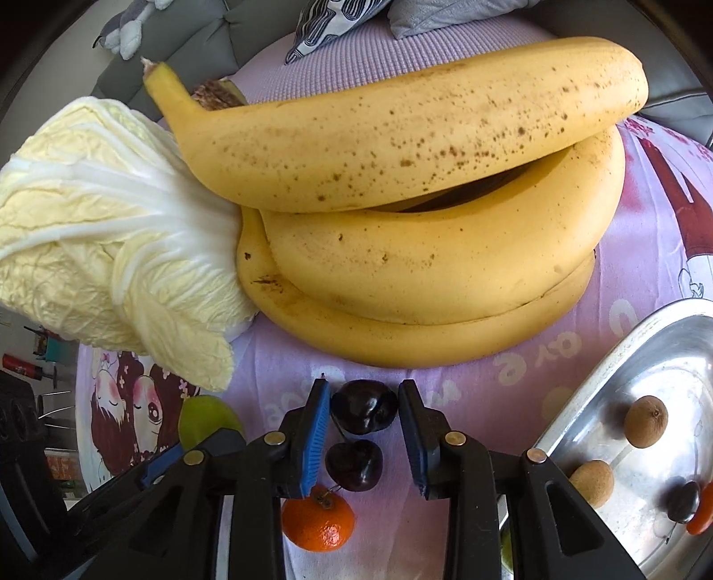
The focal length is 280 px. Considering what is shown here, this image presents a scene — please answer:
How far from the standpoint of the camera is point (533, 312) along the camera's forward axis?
0.323 ft

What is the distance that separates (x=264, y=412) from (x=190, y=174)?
0.429ft

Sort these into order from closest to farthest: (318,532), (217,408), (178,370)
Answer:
(178,370), (318,532), (217,408)

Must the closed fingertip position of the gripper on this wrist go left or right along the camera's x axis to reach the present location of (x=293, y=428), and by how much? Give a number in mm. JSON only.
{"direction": "left", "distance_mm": 25}

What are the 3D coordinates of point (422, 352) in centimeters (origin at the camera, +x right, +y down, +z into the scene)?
(2.6, 1.6, 11.2)

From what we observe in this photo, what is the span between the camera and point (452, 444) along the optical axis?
76mm

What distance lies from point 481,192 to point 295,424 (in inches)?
4.10

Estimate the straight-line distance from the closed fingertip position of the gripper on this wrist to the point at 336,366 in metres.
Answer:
0.020

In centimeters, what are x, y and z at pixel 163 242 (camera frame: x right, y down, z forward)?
(-6.5, -2.4, 7.1)

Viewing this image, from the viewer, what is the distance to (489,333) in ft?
0.341

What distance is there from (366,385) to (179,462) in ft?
0.267

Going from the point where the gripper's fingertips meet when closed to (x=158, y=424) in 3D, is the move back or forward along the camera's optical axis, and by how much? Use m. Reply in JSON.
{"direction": "forward", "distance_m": 0.055}

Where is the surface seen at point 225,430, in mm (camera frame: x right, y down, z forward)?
(-66, 57, 114)

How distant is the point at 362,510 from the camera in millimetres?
118

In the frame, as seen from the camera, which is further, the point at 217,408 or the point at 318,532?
the point at 217,408

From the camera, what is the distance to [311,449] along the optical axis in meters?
0.080

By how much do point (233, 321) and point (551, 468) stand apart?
0.490 ft

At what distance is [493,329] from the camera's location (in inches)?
4.06

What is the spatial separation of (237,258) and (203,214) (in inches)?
1.08

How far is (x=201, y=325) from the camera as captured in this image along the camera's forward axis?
0.075 metres

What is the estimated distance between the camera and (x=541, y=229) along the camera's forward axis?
0.225 ft

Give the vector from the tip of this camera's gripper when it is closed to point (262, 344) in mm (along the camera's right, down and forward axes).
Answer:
(-62, -18, 30)

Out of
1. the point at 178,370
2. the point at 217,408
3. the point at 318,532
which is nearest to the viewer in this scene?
the point at 178,370

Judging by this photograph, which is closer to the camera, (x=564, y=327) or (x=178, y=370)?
(x=178, y=370)

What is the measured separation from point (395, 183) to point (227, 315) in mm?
101

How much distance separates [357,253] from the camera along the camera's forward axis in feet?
0.268

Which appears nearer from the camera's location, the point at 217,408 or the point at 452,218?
the point at 452,218
